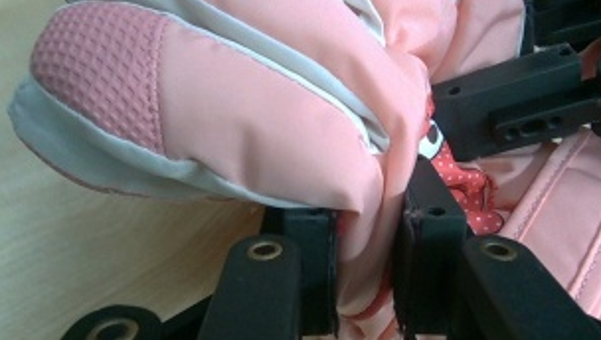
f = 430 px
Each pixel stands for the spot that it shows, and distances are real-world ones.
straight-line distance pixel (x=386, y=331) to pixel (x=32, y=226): 13cm
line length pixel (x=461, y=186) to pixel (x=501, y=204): 1cm
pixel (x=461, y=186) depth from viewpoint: 10cm
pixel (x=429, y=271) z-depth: 8cm
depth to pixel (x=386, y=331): 10cm
